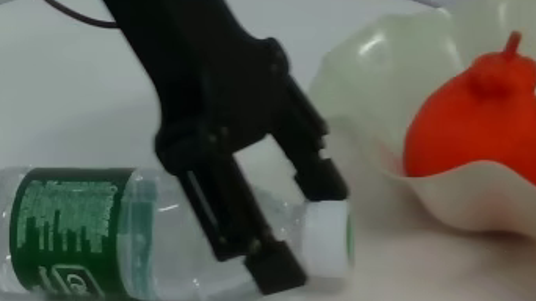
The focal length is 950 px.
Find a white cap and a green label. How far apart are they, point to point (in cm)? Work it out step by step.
White cap: at (326, 231), depth ≈ 39.7 cm
Green label: at (65, 212), depth ≈ 42.4 cm
Difference in the image plane ≈ 11.2 cm
Depth difference = 42.4 - 39.7 = 2.7 cm
Distance = √(difference in the image plane² + depth difference²) = √(11.2² + 2.7²) = 11.5 cm
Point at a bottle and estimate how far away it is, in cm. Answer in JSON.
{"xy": [115, 235], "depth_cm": 41.4}
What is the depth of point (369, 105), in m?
0.520
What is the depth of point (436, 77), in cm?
54.6
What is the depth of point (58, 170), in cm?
44.9
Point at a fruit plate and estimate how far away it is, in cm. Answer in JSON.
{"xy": [372, 83], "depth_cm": 53.3}
